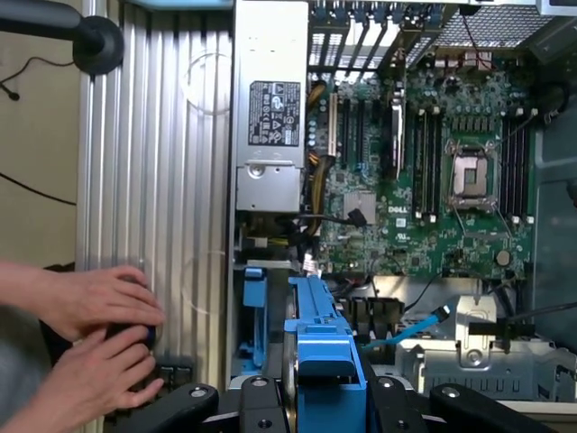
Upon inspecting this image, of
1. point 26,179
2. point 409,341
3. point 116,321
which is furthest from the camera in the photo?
point 26,179

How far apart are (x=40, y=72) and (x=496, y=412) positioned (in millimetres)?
1798

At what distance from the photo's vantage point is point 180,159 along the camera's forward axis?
526 millimetres

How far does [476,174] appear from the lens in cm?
49.6

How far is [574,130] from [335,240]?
0.325 m

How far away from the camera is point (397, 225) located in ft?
1.643

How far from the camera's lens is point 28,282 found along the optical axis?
432 mm

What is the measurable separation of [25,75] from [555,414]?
1.857m

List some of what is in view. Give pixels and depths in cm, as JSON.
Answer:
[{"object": "ribbed grey panel", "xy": [153, 180], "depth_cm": 52.7}]

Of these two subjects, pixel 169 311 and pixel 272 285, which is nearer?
pixel 272 285

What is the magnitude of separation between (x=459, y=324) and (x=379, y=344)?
0.365 ft

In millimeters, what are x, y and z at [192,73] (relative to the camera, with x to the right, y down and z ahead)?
(-141, -218, 523)

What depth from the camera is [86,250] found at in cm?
52.7

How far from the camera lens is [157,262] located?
0.527m

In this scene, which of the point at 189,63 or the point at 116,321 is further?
the point at 189,63

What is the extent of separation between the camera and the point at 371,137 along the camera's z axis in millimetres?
500

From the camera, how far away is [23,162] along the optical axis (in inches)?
55.04

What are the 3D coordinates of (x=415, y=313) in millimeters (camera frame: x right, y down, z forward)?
(186, 135, 516)
